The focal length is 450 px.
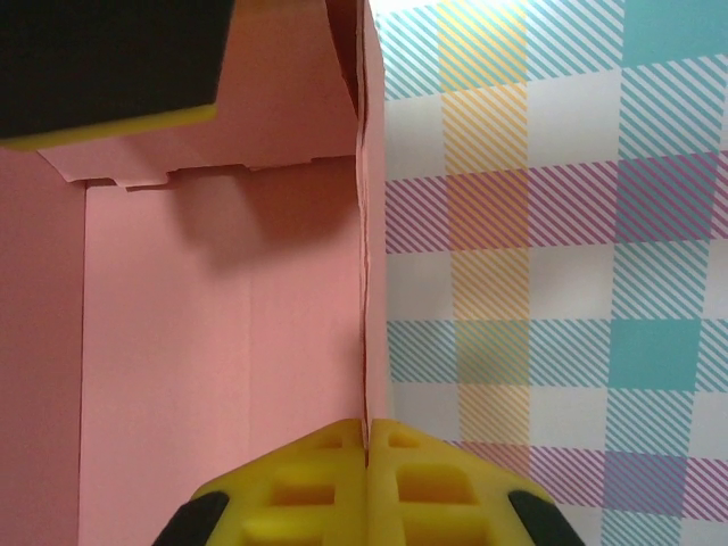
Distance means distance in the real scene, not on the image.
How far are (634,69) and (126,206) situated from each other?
48.3 centimetres

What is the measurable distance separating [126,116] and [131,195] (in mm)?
78

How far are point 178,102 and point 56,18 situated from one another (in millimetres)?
20

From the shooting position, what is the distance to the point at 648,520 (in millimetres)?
566

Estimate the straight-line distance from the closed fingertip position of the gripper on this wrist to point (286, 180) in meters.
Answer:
0.085

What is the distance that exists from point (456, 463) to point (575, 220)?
0.476 meters

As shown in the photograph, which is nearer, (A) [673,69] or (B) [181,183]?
(B) [181,183]

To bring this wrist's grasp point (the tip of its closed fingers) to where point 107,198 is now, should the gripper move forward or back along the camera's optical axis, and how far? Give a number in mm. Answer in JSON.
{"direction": "forward", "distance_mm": 49}

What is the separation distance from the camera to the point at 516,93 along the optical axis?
1.519ft

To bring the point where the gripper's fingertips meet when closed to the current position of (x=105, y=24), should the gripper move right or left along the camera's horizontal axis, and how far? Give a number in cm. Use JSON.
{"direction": "left", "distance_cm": 3.3}

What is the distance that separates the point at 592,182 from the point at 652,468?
362mm

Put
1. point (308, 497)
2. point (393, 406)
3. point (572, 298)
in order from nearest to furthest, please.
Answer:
point (308, 497), point (572, 298), point (393, 406)

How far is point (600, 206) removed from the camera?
0.474m

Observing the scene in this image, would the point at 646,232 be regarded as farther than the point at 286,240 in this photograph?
Yes

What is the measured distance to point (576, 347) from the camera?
52.4 cm

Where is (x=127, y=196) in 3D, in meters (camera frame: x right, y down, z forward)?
(-0.074, -0.025, 0.142)

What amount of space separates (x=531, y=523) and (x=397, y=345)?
0.525 m

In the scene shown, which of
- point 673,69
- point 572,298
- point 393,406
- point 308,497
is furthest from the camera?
point 393,406

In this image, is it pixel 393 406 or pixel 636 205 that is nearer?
pixel 636 205

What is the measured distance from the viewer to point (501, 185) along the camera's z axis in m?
0.493

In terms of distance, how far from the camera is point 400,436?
0.082 meters

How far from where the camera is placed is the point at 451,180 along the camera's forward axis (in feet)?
1.654

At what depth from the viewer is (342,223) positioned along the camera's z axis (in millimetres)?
140

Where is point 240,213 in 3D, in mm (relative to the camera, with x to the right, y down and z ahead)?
(-37, -19, 141)

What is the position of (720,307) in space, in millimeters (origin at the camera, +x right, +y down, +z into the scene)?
(388, 35, 474)

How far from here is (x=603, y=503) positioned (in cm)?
57.4

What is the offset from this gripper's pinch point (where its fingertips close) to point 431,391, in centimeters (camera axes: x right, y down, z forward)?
(9.4, 11.9, 49.4)
